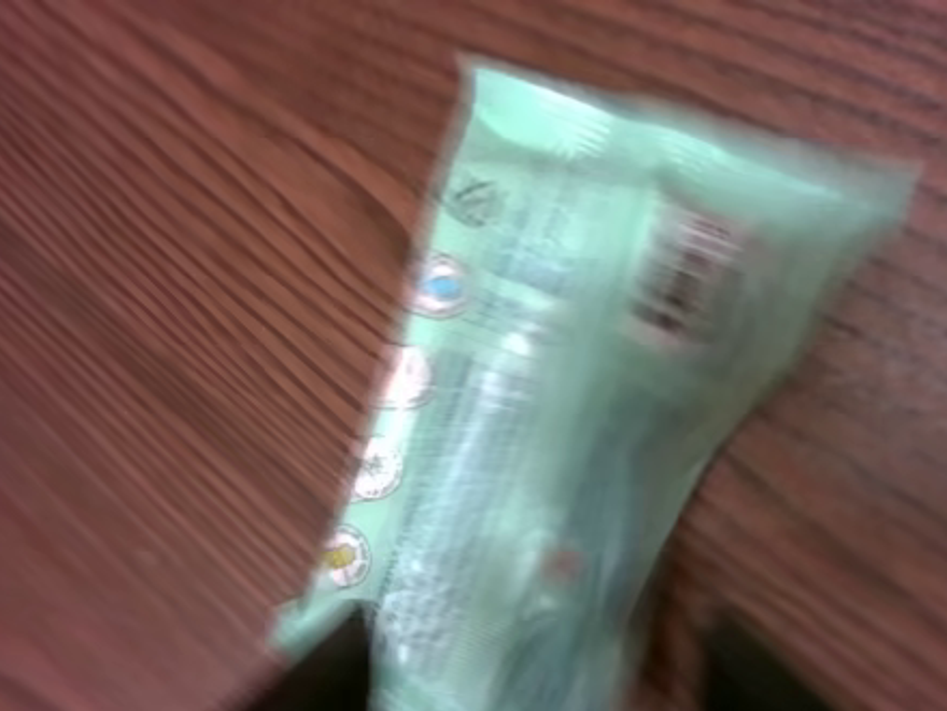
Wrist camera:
How much should the claw move across and up or down to aim at the teal packet (cm)? -> Right by 2.1 cm, up by 4.3 cm
Camera-to-teal packet range (cm)? -> 12.8 cm
